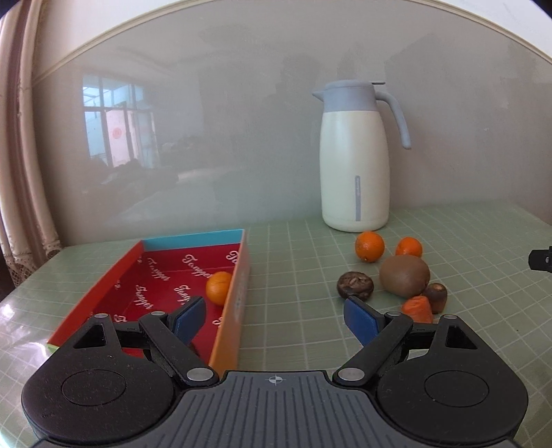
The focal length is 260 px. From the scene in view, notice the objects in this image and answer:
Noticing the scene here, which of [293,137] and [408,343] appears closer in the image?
[408,343]

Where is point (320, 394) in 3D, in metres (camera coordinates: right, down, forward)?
(0.011, 0.038, 0.053)

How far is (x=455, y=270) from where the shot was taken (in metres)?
0.29

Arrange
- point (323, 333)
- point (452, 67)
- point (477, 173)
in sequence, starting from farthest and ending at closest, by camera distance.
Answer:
point (477, 173), point (452, 67), point (323, 333)

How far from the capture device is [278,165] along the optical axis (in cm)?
51.7

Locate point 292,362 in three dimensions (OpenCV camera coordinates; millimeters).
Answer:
(15, 108, 204)

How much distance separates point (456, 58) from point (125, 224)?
932 mm

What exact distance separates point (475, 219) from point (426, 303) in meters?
0.36

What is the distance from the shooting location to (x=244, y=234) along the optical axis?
33.7 cm

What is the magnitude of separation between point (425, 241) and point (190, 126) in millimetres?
502

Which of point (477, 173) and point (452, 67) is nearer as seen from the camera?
point (452, 67)

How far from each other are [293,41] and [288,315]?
0.51 meters

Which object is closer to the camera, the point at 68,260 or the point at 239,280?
the point at 239,280

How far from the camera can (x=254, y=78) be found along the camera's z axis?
0.45 m

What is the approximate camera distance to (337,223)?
44.4 cm

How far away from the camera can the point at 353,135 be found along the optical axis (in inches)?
14.92

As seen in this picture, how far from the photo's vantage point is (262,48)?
42.3 cm

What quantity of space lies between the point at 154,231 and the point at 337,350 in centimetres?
51.4

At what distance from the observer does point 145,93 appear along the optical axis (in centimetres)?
45.5

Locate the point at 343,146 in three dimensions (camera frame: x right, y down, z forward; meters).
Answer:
(0.110, -0.149, 0.390)

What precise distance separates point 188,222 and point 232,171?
0.16m

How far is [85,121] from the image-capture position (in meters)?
0.47

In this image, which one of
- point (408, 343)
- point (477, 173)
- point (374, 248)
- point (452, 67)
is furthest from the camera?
point (477, 173)
